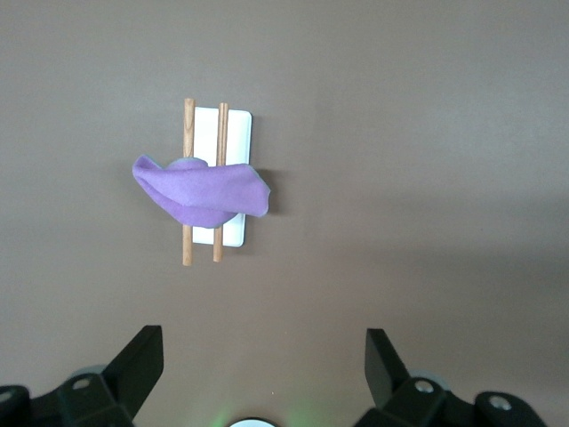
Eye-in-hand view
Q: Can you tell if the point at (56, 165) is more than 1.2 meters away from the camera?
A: No
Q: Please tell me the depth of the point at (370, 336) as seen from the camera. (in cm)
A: Roughly 14.5 centimeters
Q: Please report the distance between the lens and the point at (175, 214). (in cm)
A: Roughly 49.6 centimeters
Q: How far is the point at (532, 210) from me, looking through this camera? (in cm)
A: Roughly 60.0 centimeters
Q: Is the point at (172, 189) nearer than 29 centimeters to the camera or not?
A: No
